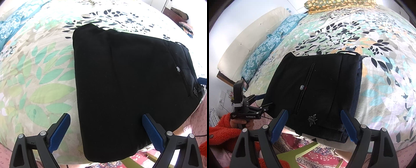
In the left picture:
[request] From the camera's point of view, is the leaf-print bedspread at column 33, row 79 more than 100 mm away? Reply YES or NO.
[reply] YES
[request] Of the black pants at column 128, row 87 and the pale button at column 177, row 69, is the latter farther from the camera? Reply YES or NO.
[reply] YES
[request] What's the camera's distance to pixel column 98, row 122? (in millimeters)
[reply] approx. 91 mm
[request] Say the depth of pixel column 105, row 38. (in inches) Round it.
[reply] approx. 6 in
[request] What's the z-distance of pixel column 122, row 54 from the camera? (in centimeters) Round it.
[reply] approx. 14 cm
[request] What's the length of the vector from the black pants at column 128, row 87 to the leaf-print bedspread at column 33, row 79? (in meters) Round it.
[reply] approx. 0.20 m
